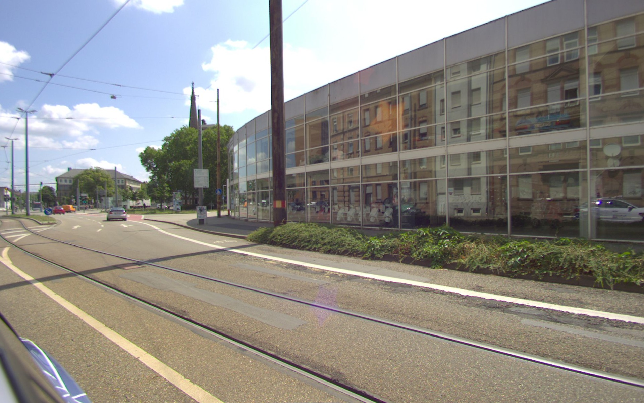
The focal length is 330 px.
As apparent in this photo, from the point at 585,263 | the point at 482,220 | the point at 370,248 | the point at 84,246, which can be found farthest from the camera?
the point at 482,220

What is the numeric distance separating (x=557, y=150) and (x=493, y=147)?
1.94m

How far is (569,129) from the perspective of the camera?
9.74 m

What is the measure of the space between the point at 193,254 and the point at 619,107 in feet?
40.7

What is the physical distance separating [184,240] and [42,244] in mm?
5218

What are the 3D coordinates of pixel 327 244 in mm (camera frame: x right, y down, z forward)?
(304, 1275, 10033)

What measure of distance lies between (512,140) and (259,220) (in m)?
18.3

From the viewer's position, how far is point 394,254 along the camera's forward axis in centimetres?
827

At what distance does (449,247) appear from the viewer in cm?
745

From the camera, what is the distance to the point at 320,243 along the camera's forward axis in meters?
10.2

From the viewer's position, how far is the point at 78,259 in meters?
9.00

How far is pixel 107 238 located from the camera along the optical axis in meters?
15.4

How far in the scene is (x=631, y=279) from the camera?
531cm

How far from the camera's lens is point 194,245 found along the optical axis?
40.5ft

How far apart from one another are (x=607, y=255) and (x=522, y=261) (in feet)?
4.21

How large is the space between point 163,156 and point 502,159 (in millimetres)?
78111

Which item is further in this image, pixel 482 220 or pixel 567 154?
pixel 482 220

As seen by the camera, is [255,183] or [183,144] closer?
[255,183]

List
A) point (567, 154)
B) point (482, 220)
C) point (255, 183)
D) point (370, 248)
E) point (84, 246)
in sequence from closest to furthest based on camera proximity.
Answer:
point (370, 248)
point (567, 154)
point (84, 246)
point (482, 220)
point (255, 183)

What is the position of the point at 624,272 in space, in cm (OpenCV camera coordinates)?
(498, 114, 542)

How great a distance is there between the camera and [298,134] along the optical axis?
23.1 m

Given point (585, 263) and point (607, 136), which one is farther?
point (607, 136)

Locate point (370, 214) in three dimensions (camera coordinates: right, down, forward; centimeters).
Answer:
(251, 65, 1557)
